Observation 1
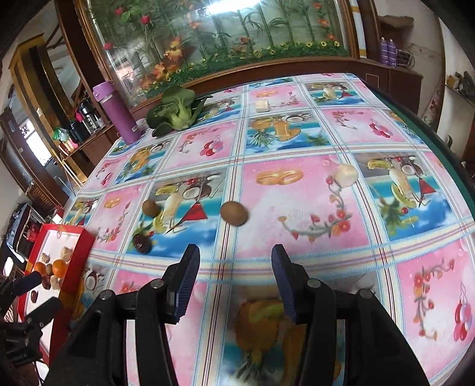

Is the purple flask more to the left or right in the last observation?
left
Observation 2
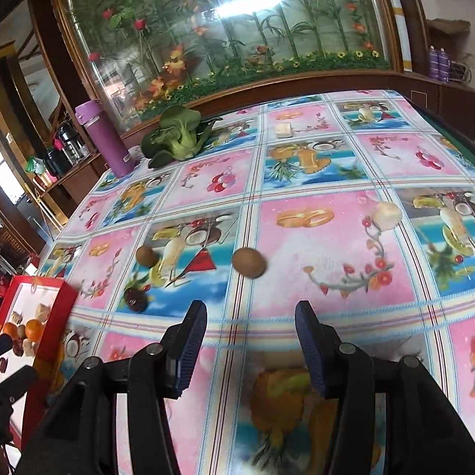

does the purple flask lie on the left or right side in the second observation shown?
left
